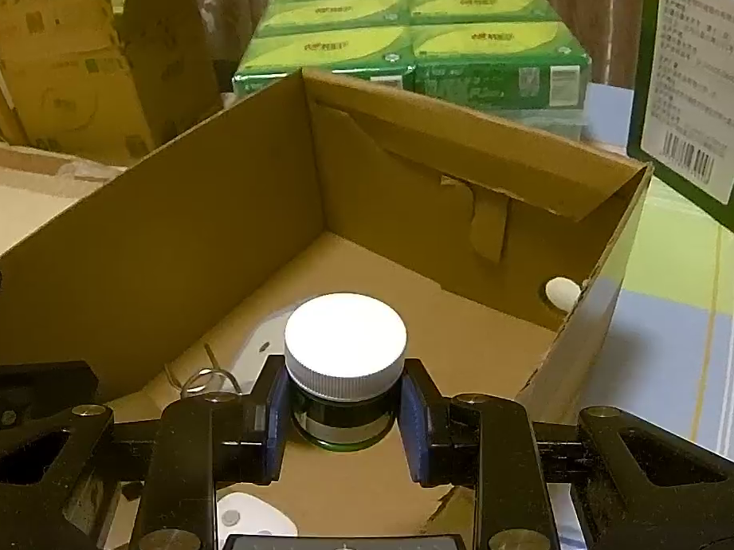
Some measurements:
Input: Destination is the cardboard box @ (374, 53). Moving the white ribbed screw cap @ (343, 341) there: closer to the camera or farther from the camera?
Output: Farther.
Input: Assuming the cardboard box @ (374, 53) stays put, should the white ribbed screw cap @ (343, 341) be carried down or up in the picture to reach it?
Output: Up.
Input: Estimate the width of the white ribbed screw cap @ (343, 341): is it above 6cm?
Output: No.
